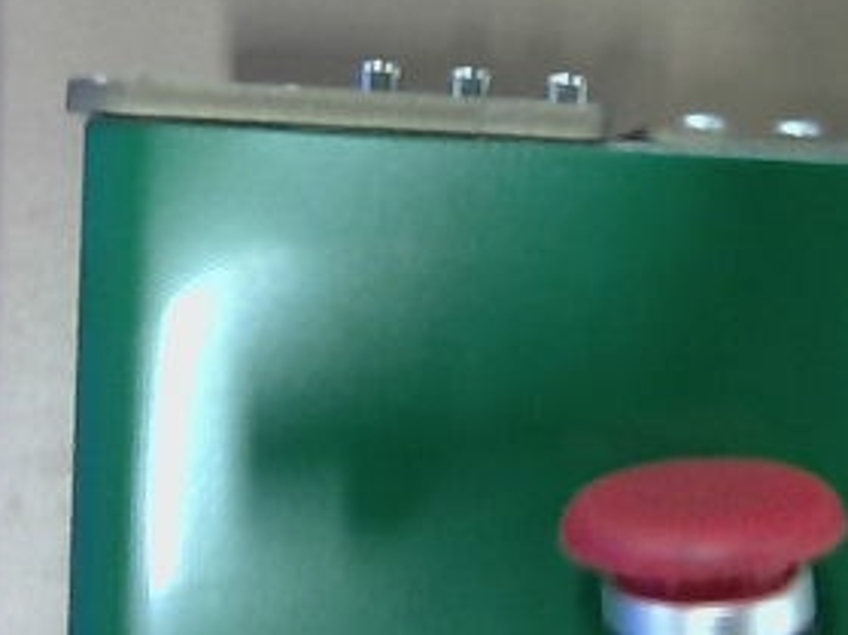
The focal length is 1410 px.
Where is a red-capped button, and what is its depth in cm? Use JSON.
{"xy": [694, 530], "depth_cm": 21.0}
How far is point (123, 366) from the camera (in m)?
0.213
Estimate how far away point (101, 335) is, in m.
0.213
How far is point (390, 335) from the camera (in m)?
0.214
